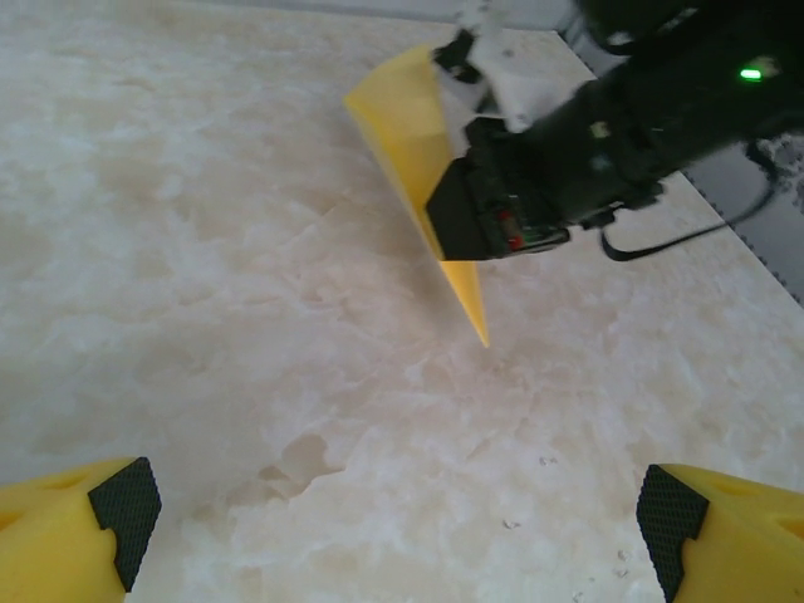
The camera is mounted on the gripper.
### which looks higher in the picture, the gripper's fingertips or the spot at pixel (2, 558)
The gripper's fingertips.

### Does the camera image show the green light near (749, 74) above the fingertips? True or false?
True.

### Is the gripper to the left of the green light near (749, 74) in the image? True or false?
True.

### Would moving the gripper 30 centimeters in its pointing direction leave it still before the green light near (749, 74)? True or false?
False.

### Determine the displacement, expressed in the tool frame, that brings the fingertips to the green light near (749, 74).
Right: 12.7 centimeters / up: 6.9 centimeters / forward: 12.8 centimeters.

